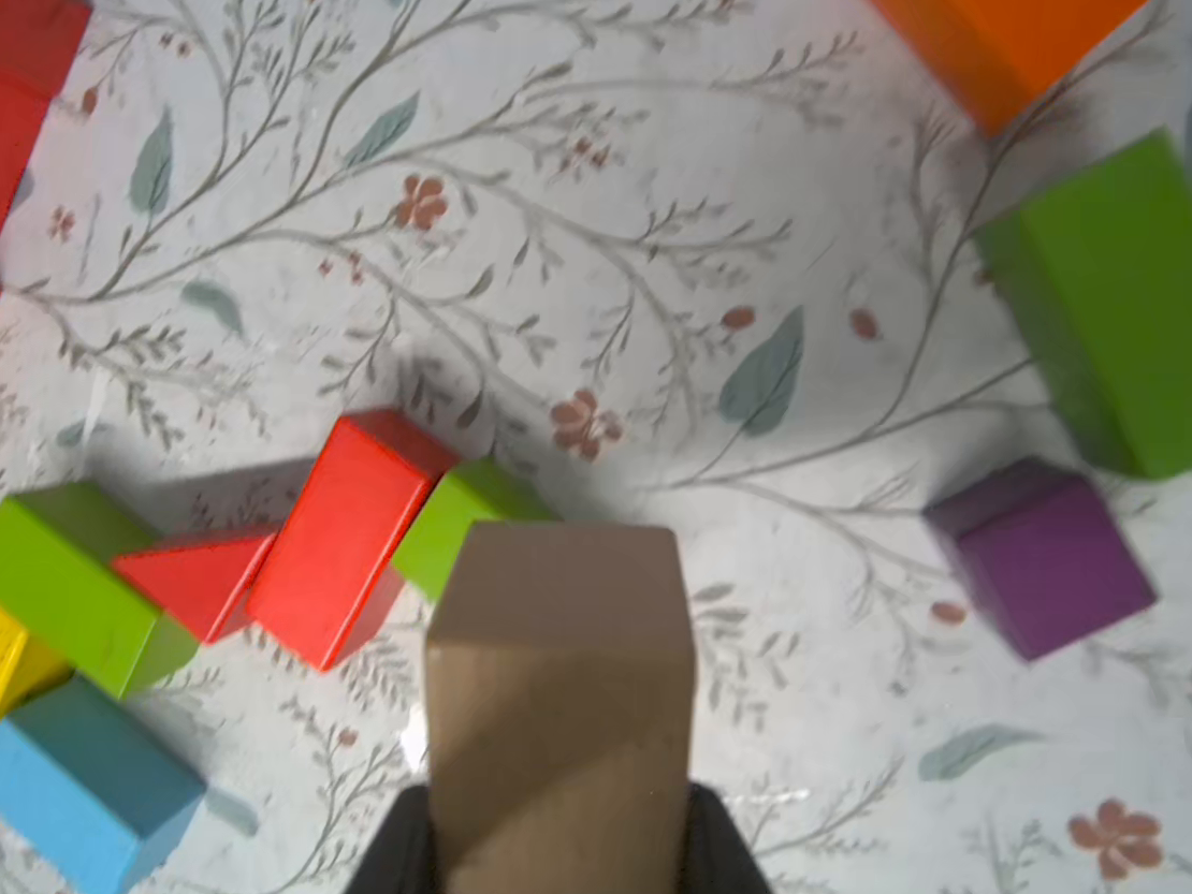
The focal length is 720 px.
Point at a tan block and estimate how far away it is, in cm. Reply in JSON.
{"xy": [560, 632], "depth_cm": 8.0}
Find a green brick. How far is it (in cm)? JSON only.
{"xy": [481, 494], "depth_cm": 18.0}
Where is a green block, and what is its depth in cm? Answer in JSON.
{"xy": [1118, 283], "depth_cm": 14.7}
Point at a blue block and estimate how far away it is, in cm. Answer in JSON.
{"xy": [80, 779], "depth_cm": 21.7}
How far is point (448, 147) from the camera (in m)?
0.206
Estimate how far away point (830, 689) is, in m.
0.192
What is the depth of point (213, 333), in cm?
22.7
